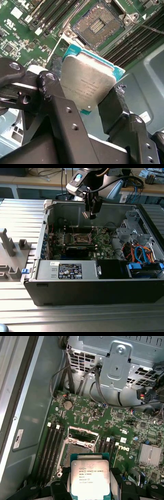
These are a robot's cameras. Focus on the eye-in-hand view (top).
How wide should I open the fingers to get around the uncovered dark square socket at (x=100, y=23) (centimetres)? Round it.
About 6 centimetres
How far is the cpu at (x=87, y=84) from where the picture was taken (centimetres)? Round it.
About 14 centimetres
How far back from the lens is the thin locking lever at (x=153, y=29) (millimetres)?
About 284 millimetres
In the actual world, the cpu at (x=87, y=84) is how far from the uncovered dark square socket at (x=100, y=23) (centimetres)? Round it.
About 17 centimetres
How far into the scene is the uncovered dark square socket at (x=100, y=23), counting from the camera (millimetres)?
About 279 millimetres
